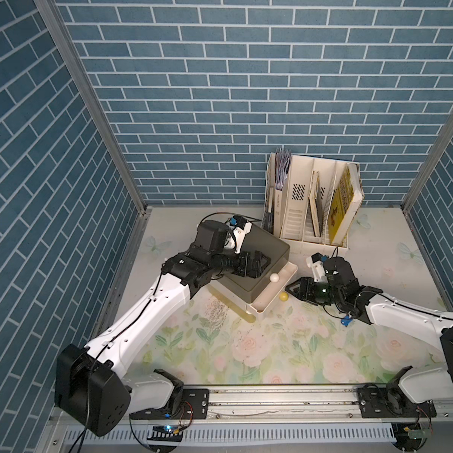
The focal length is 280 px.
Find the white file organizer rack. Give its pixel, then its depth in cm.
(308, 202), 99.7 cm
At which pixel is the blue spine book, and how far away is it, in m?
(273, 218), 0.946 m
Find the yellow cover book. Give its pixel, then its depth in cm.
(348, 199), 92.1 cm
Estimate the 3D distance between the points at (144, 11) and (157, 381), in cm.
91.9
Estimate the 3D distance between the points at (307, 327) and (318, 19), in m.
0.889
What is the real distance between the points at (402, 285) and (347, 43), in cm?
79.7
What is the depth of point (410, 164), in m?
1.110
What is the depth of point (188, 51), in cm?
79.8
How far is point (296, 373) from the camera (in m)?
0.810
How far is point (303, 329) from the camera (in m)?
0.891
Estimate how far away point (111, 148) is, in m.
1.008
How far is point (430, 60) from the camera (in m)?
0.825
